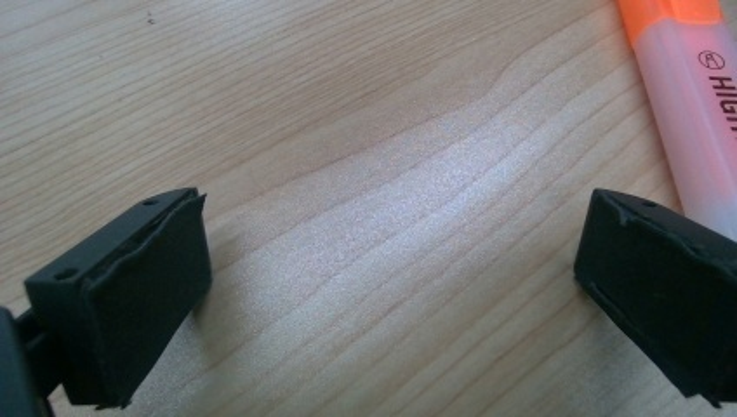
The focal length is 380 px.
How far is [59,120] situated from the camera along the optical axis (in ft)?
0.37

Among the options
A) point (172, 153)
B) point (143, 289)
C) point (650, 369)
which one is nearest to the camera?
point (143, 289)

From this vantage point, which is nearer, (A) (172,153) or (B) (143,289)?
(B) (143,289)

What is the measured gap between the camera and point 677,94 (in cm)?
10.7

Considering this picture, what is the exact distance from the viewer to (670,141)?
108 mm

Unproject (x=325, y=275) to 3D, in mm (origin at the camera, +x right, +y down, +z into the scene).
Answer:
(-11, 17, 97)

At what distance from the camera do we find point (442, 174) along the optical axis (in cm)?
10.8

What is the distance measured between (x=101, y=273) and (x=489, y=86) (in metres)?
0.11

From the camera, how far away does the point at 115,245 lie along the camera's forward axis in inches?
2.35

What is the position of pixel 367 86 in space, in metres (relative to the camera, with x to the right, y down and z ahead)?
(0.000, -0.039, 0.120)

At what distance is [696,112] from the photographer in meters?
0.10

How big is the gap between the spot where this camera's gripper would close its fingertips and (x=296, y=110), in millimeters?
46

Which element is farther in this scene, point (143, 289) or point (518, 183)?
point (518, 183)

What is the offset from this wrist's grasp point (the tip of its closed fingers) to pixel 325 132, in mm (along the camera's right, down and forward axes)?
(-23, -25, 1)

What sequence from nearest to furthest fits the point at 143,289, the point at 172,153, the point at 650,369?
the point at 143,289 < the point at 650,369 < the point at 172,153

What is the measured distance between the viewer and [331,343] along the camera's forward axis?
0.09 meters

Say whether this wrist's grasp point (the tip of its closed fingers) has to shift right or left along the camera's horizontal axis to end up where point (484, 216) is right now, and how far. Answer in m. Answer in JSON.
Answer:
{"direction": "right", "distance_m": 0.022}

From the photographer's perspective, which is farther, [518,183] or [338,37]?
[338,37]

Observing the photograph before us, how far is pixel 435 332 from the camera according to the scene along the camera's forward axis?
92mm

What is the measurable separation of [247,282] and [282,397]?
0.094ft

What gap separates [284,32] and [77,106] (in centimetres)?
6.9

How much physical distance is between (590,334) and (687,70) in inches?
3.20

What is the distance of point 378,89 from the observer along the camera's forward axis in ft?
0.39

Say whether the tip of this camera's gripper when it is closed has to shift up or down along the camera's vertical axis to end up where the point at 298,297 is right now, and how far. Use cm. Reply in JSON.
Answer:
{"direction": "down", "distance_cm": 2.0}

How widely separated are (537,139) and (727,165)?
0.04 metres

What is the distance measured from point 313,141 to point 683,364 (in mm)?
96

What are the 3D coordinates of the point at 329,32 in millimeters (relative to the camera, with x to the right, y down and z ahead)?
(-13, -60, 128)
